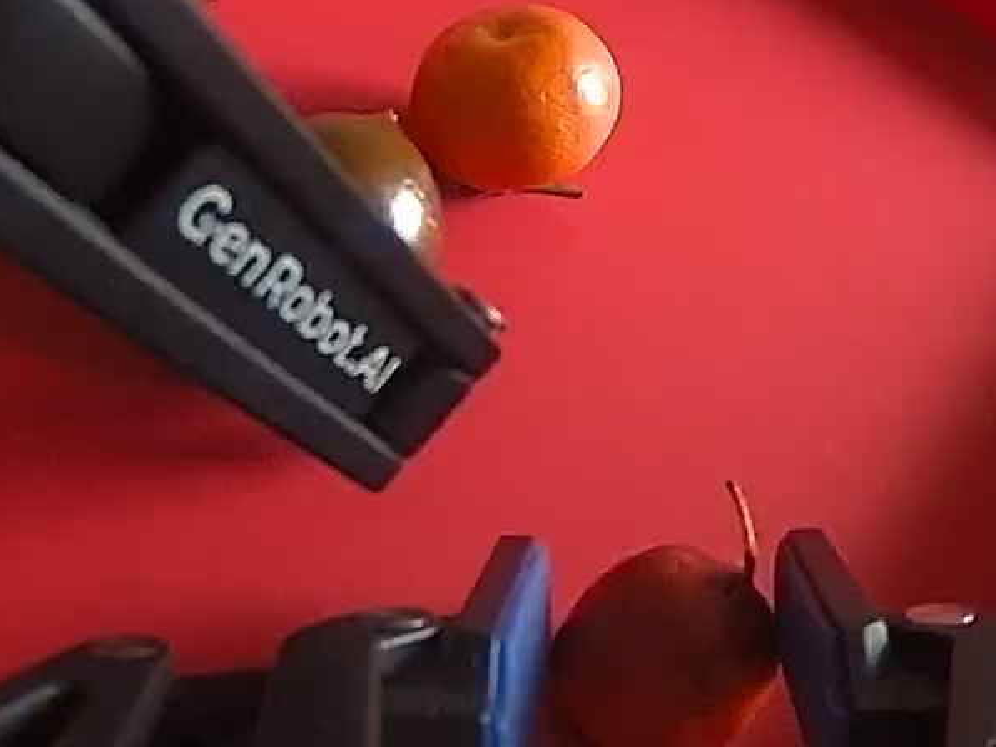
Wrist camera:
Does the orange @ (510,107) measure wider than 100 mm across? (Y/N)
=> N
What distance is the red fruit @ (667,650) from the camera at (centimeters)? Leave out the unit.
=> 13.5
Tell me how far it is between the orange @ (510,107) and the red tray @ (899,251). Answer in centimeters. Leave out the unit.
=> 9.7
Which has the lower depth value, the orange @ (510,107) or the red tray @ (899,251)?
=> orange
